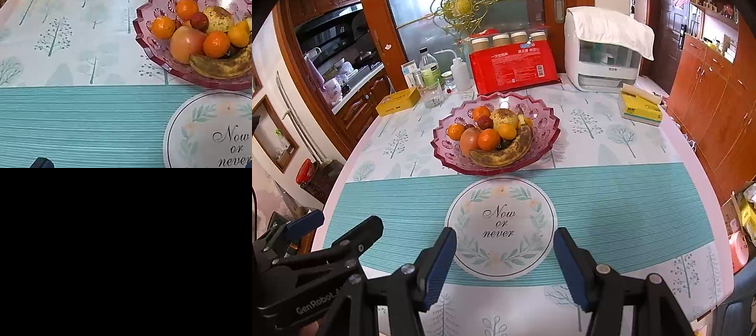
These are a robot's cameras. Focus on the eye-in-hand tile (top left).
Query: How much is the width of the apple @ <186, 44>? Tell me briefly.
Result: Around 0.055m across.
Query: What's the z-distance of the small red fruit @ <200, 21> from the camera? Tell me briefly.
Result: Its depth is about 0.395m.
